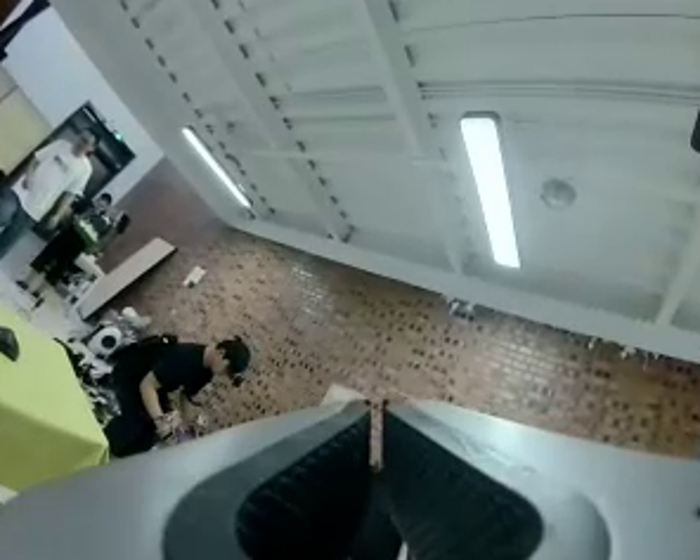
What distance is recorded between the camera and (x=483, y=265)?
3.102 m

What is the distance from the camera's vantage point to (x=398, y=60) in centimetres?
176.8

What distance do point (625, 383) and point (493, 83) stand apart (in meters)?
2.169

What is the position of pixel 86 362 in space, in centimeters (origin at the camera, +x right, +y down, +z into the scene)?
(-253.2, 86.7, 308.8)

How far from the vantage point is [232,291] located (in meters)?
4.393

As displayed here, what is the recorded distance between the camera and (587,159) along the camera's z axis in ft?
5.637

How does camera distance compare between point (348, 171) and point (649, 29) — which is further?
point (348, 171)

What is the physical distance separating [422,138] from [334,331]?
198.9cm

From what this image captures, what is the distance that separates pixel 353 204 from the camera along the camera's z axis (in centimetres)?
364.8

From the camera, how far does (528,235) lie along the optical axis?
253.1 cm

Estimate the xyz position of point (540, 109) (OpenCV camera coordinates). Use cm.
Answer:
(103.6, -90.5, 164.0)

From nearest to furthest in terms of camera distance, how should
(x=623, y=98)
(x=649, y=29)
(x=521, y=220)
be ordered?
(x=649, y=29) < (x=623, y=98) < (x=521, y=220)

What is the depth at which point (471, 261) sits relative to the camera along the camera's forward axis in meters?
3.169

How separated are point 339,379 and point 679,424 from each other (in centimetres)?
256.8

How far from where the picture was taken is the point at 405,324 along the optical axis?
312.7 centimetres

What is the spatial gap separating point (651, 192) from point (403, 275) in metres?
2.194

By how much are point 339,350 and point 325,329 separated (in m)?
0.298

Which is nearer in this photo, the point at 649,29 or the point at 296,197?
the point at 649,29

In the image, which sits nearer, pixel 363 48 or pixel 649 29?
pixel 649 29

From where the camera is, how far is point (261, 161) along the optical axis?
3.979 metres

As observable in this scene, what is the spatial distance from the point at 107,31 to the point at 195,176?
2148 mm

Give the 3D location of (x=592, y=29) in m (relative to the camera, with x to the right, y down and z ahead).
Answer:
(1.080, -1.085, 1.141)

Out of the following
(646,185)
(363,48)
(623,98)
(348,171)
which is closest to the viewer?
(623,98)
